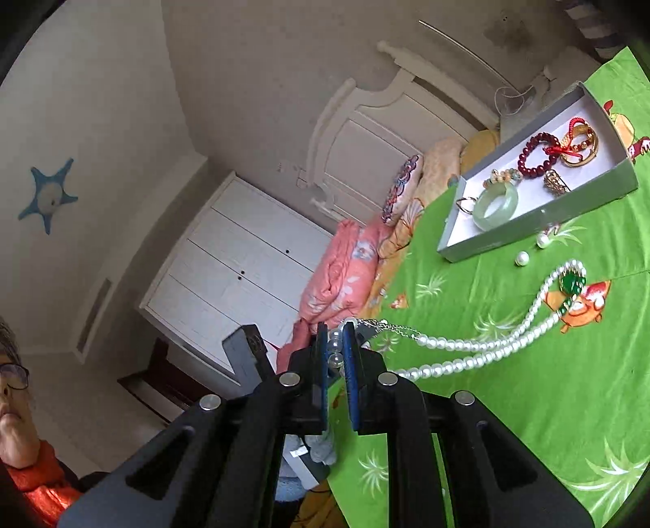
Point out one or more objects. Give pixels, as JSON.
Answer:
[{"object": "pearl necklace", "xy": [480, 345]}, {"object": "green pendant", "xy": [570, 284]}, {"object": "green sheet", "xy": [527, 426]}]

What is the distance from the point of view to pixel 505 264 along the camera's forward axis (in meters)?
0.220

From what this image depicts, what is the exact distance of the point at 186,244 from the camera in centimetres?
222.8

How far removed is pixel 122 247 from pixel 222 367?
5.449 ft

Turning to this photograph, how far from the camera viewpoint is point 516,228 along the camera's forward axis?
0.650 feet

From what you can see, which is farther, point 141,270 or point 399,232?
point 141,270

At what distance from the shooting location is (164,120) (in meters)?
1.666

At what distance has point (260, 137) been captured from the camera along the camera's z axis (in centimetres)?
170.7

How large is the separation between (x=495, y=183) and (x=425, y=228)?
23.9 cm

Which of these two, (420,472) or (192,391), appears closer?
(420,472)

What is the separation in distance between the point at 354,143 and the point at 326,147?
0.212 m

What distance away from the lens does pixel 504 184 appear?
24.6 centimetres

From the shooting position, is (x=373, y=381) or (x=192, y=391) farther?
(x=192, y=391)

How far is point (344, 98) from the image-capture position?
1.027 m

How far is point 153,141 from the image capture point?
1.715 metres

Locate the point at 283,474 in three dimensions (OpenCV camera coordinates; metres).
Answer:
(-0.056, 0.260, 0.234)

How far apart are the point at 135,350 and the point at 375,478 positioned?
12.192 feet

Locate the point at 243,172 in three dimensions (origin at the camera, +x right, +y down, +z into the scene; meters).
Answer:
(-0.869, -0.993, 2.349)
